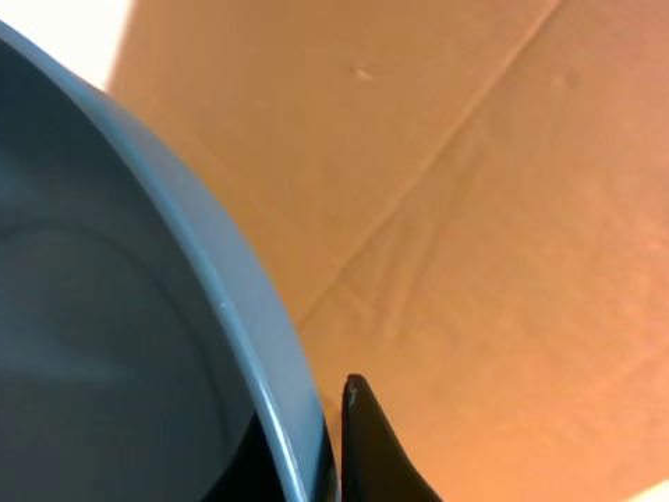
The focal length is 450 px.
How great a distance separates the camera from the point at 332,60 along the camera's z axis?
1.531 ft

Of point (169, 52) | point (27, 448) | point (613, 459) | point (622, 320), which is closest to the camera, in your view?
point (27, 448)

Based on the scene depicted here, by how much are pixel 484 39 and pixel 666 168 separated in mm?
189

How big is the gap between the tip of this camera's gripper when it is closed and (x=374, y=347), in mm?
471

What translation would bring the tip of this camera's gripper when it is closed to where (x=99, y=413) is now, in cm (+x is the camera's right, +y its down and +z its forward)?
(-7.0, 1.6, 4.2)

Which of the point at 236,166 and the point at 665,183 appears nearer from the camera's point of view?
the point at 665,183

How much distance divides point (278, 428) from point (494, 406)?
19.95 inches

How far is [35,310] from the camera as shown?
138 millimetres

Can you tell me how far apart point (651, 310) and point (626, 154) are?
14.6cm

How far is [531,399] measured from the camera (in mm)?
493

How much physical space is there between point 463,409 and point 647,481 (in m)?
0.189

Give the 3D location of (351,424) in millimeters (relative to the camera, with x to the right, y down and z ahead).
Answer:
(3, 29, 75)

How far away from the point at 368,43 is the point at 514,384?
38.9cm

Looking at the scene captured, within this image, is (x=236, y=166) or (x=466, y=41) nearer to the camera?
(x=466, y=41)

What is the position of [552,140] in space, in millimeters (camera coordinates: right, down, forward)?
(196, -100, 410)

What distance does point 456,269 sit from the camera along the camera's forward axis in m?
0.484

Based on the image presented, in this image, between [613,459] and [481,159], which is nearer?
[481,159]

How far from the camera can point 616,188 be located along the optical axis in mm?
402

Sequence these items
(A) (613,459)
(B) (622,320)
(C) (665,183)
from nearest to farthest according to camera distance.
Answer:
(C) (665,183) < (B) (622,320) < (A) (613,459)

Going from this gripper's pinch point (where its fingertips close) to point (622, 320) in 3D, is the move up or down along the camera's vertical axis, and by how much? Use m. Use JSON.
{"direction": "down", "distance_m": 0.031}

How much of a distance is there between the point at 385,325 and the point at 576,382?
0.206m

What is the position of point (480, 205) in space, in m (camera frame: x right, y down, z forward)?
(0.145, -0.045, 0.453)

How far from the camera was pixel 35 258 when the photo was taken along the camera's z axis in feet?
0.441

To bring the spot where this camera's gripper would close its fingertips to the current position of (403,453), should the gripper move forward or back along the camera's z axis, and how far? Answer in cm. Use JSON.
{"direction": "back", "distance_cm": 3.0}

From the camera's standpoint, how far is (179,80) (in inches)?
21.63

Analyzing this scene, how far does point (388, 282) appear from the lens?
20.51 inches

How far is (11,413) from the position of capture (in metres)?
0.144
